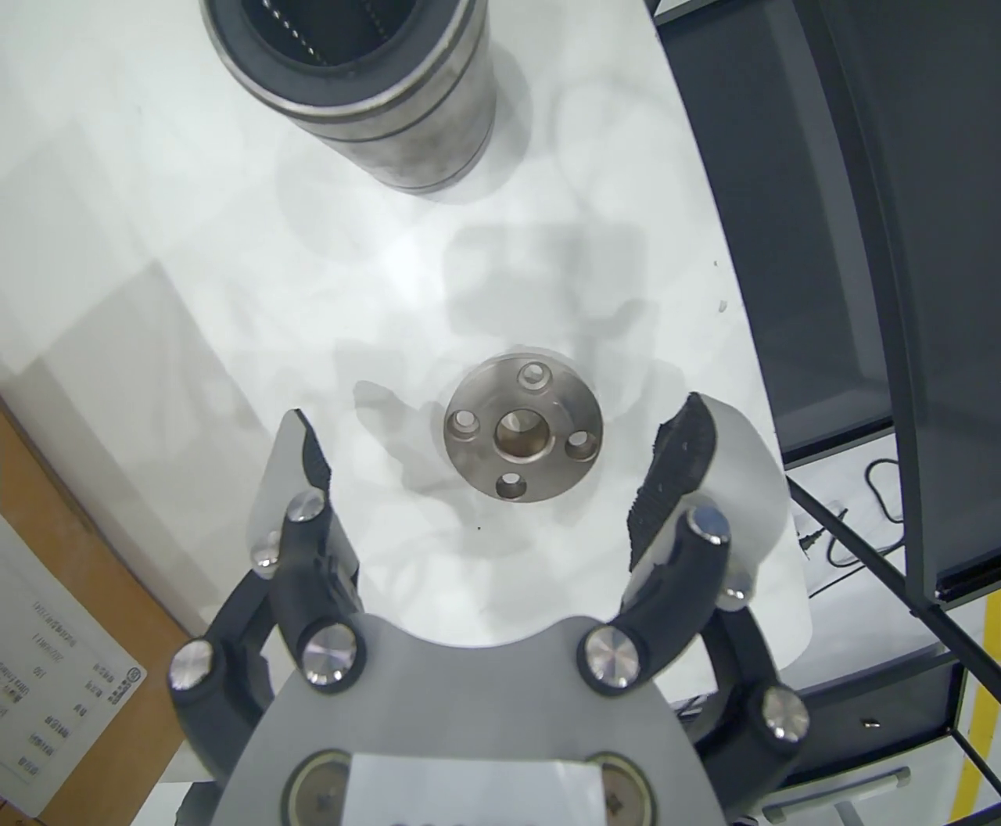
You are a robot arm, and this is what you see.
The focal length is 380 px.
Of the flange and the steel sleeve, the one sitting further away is the flange.
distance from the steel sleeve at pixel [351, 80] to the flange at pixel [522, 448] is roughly 11 centimetres
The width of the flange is 6 centimetres.
